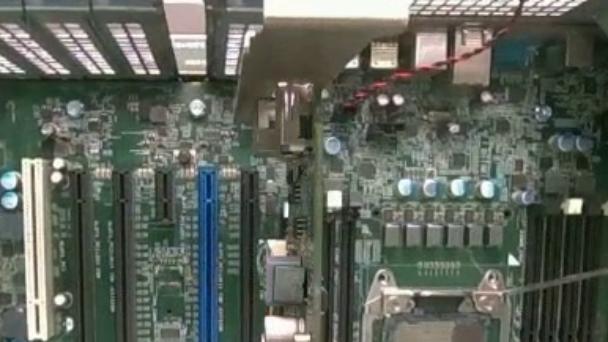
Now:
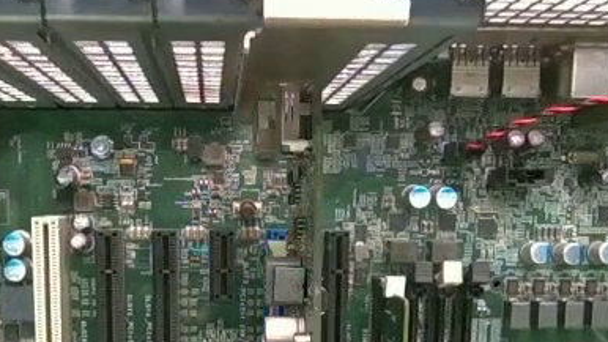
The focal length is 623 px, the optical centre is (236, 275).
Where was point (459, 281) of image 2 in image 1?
[339, 206]
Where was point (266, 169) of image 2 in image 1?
[199, 125]
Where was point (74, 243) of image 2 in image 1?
[54, 179]
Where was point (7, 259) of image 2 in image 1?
[3, 192]
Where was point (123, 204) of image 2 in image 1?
[91, 152]
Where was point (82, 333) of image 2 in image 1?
[60, 250]
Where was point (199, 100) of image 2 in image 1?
[144, 72]
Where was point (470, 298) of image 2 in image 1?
[351, 221]
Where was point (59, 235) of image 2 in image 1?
[42, 173]
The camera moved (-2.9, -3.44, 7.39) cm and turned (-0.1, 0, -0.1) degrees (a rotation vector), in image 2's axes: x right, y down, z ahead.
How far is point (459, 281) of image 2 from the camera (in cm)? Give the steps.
In image 1: (339, 206)
Lens distortion: small
Corrected for the turn = (339, 206) rotated by (0.1, 0, 0.1) degrees = (339, 205)
Shift in x = 339 - 459 = -120 px
Pixels from centre = 339 - 236 = 103 px
Depth = (focal length · move right - pixels from centre · move ahead) / shift = (623 · (-2.9) - 103 · 7.39) / (-120) = (-1806.7 - 761.17) / (-120) = -2567.87 / (-120) = 21.4 cm
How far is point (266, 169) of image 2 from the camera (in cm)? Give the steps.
In image 1: (199, 125)
Lens distortion: small
Corrected for the turn = (199, 125) rotated by (0.1, 0, 0.1) degrees = (199, 124)
Shift in x = 199 - 266 = -67 px
Pixels from centre = 199 - 236 = -37 px
Depth = (focal length · move right - pixels from centre · move ahead) / shift = (623 · (-2.9) - (-37) · 7.39) / (-67) = (-1806.7 - (-273.43)) / (-67) = -1533.27 / (-67) = 22.9 cm
